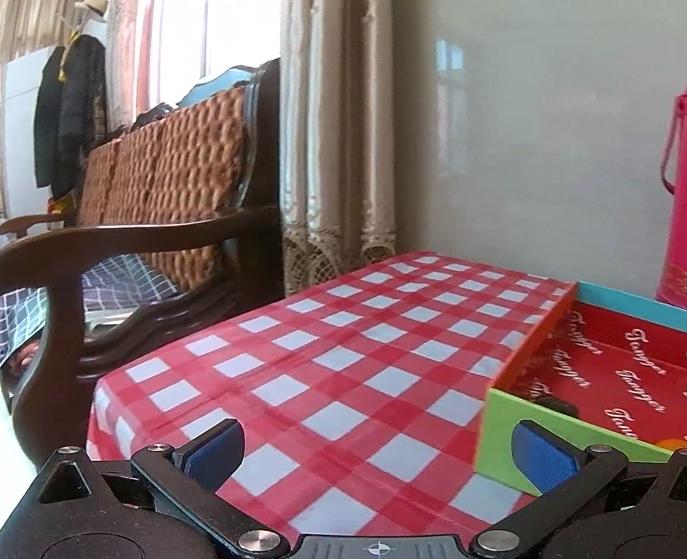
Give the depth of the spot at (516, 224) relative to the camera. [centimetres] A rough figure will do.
63 centimetres

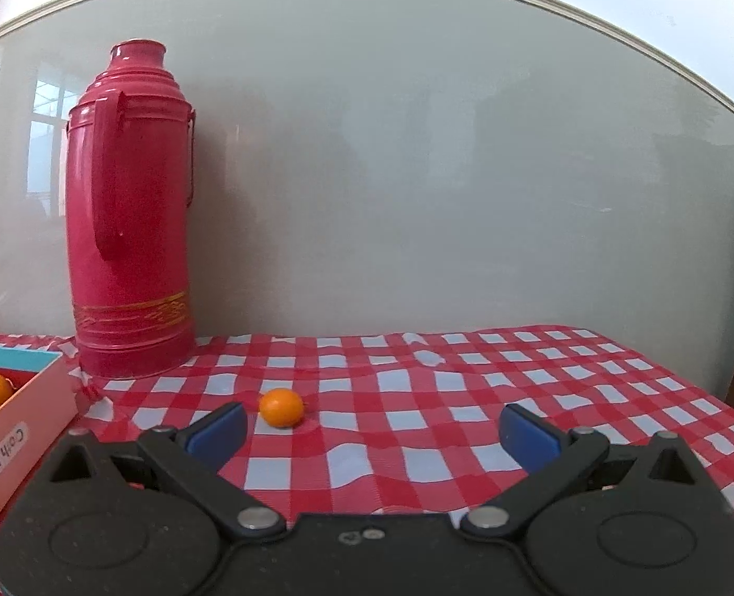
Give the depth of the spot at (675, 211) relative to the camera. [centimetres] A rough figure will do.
59 centimetres

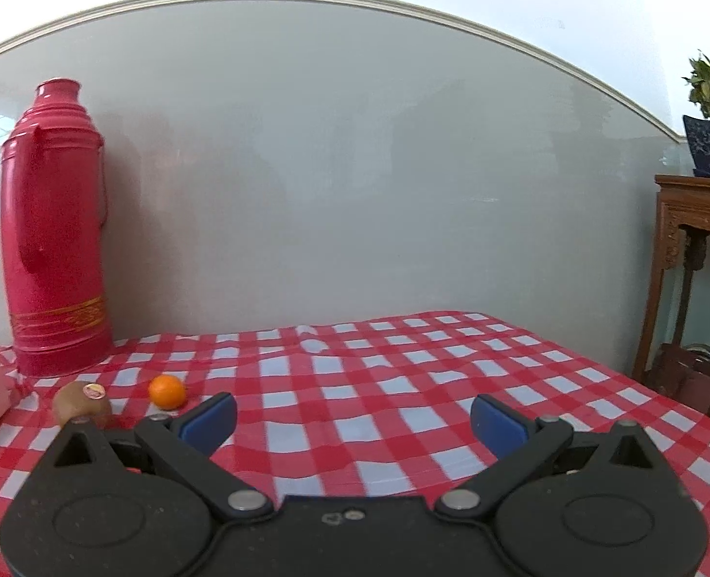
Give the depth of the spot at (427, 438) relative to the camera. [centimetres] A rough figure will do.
26 centimetres

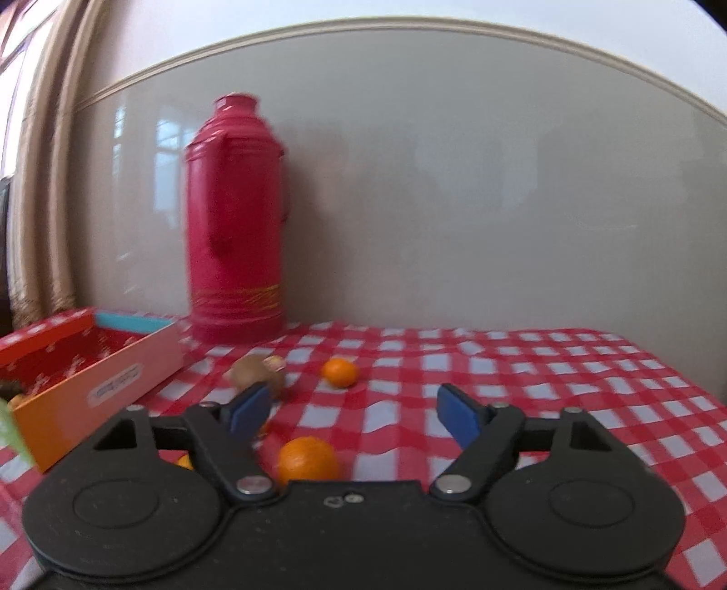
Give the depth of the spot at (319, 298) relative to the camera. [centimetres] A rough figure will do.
59 centimetres

